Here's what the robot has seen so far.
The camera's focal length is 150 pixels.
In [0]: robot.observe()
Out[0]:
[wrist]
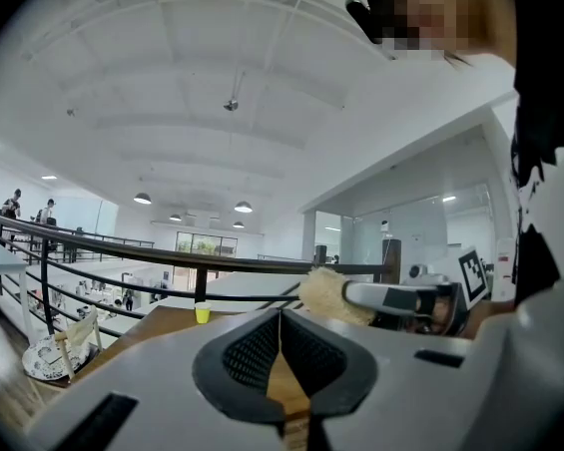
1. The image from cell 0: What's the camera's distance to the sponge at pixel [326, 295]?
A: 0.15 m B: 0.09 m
A
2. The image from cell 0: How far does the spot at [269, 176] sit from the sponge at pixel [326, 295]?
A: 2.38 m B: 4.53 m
B
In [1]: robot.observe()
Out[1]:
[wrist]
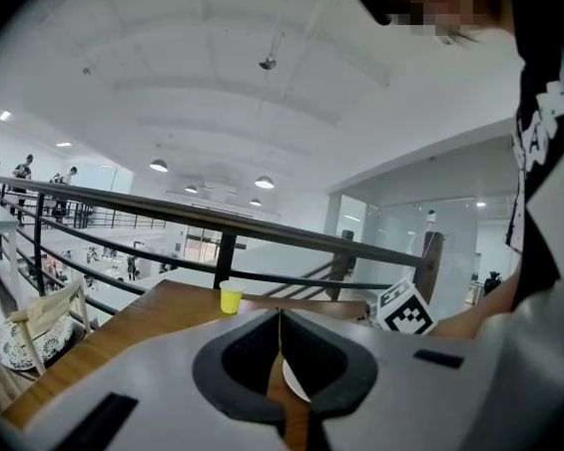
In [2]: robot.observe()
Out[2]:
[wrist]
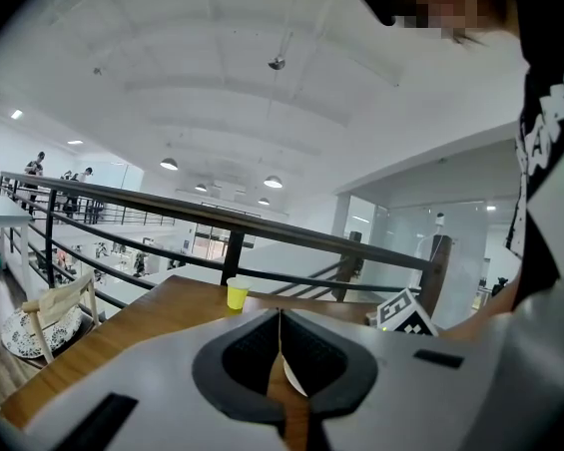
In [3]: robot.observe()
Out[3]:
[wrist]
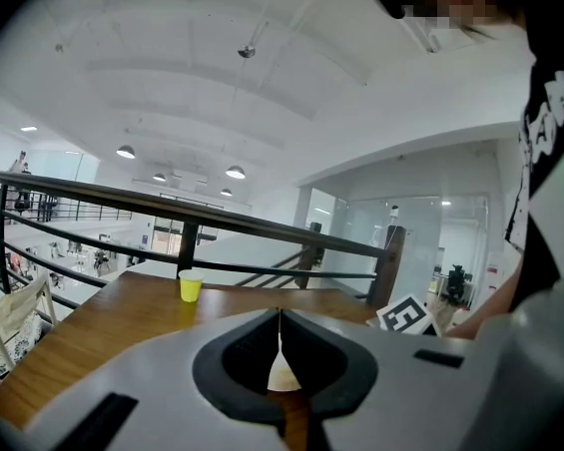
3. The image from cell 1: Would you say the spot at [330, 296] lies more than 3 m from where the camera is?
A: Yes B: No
B
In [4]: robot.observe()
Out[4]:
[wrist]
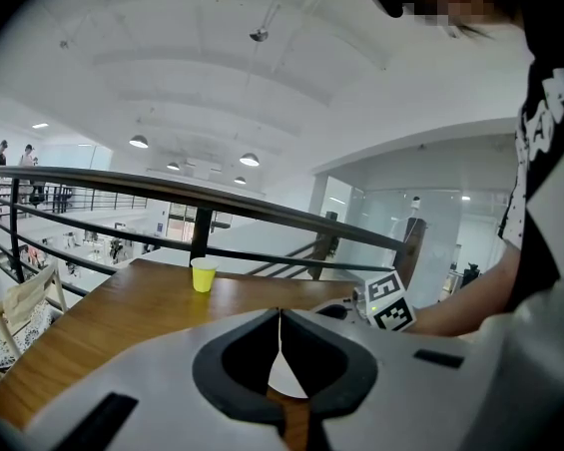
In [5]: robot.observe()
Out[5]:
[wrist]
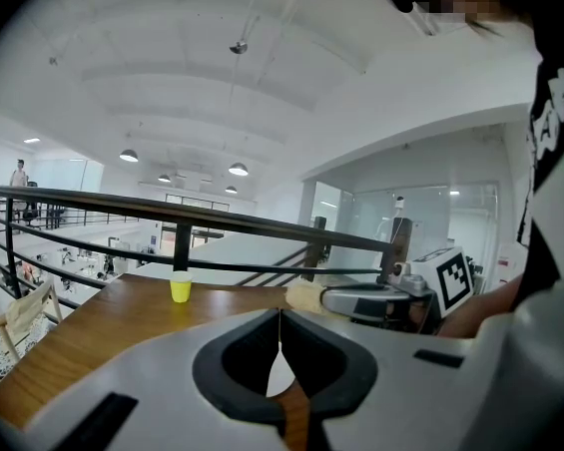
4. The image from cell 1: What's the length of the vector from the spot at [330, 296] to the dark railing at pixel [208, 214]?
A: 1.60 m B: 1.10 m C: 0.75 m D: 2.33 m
D
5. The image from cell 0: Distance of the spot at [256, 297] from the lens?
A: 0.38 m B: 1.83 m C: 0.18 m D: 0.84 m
D
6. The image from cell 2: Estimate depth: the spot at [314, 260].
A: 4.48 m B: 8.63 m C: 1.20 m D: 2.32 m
D
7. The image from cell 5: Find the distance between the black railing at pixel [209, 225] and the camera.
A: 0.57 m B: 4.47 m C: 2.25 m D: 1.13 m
A
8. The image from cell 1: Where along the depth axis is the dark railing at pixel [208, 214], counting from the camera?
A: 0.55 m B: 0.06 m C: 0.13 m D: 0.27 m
A
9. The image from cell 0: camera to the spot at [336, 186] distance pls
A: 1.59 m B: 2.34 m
B
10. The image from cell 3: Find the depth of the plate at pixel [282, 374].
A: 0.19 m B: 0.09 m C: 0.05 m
A
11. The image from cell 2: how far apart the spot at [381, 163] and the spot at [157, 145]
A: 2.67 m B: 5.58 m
B
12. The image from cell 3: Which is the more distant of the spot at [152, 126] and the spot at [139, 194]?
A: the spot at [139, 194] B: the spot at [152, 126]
B
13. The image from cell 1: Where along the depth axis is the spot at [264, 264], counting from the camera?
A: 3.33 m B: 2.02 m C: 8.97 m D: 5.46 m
B
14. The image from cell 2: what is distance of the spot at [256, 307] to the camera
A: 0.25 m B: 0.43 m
B
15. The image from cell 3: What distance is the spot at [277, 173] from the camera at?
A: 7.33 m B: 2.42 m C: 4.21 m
C
